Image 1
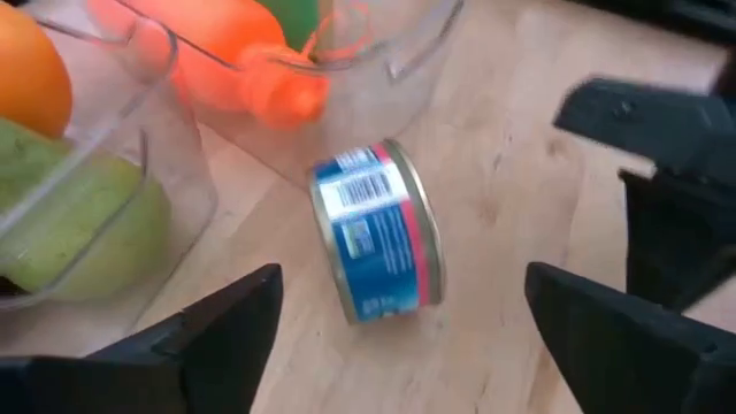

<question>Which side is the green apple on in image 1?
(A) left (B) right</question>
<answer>(A) left</answer>
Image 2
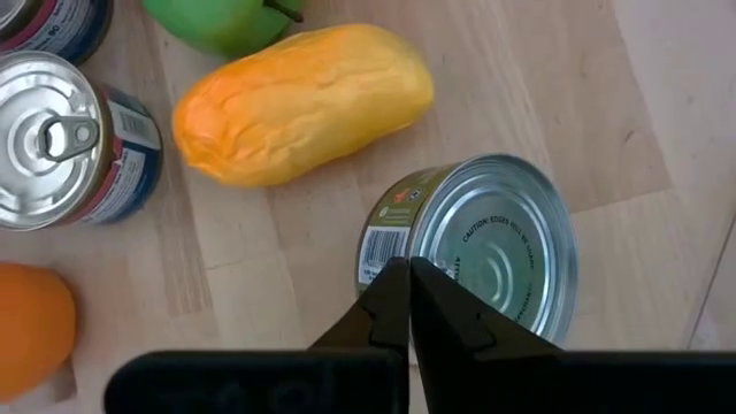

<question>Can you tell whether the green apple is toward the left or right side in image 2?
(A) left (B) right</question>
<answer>(A) left</answer>
